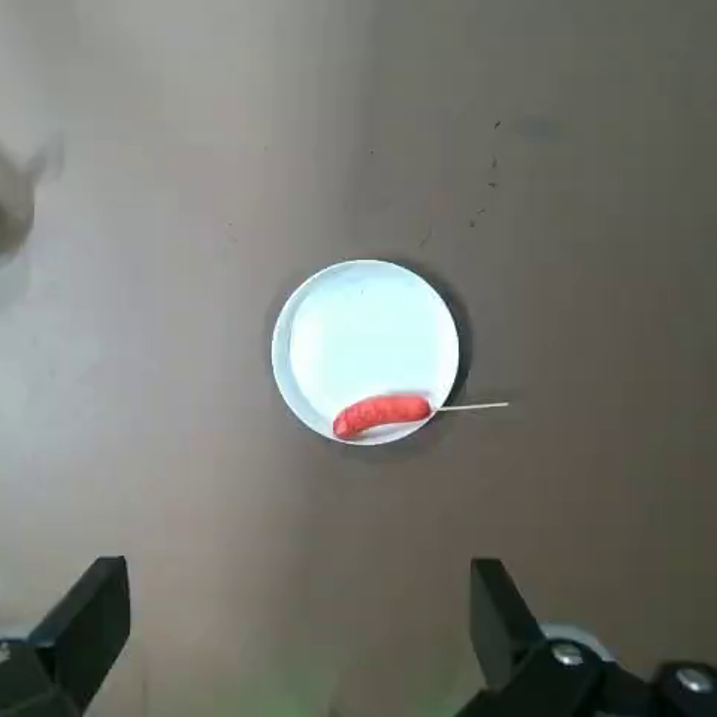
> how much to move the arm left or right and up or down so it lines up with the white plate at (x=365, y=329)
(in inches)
1.5 right and 1.4 up
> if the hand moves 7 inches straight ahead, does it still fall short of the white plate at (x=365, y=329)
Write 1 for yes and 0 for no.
1
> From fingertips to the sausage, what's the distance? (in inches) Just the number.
16.3
